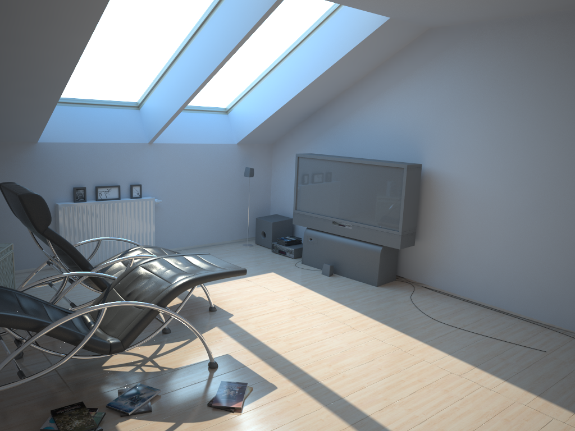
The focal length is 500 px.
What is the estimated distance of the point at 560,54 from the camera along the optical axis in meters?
4.53

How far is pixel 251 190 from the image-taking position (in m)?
7.69

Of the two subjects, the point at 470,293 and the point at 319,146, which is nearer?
the point at 470,293

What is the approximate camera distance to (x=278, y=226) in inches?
288

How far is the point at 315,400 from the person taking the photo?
336 centimetres

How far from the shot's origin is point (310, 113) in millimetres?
7004

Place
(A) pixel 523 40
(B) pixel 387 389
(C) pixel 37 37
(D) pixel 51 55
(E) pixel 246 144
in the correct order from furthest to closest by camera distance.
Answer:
(E) pixel 246 144 → (A) pixel 523 40 → (D) pixel 51 55 → (C) pixel 37 37 → (B) pixel 387 389

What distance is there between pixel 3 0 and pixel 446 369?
4.21 m

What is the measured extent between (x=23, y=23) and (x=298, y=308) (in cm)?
342

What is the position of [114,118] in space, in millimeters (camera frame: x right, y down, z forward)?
(-2201, -1238, 6327)

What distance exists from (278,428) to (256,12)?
3491 mm

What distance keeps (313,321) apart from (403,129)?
2610 millimetres

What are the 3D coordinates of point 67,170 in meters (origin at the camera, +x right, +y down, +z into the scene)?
(-2.61, -0.53, 5.89)

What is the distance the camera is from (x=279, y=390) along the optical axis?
136 inches

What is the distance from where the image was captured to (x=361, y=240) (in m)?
5.95

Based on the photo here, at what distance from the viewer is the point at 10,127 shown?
5164mm

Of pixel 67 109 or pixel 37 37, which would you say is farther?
pixel 67 109

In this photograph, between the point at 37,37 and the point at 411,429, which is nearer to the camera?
the point at 411,429

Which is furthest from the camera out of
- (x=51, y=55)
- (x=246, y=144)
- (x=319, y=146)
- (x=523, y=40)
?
(x=246, y=144)

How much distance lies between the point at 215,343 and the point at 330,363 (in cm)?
98

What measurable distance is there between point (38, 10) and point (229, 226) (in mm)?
4326

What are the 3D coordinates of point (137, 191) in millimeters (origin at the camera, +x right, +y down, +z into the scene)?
(-1941, -309, 6458)

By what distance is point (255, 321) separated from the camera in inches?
183
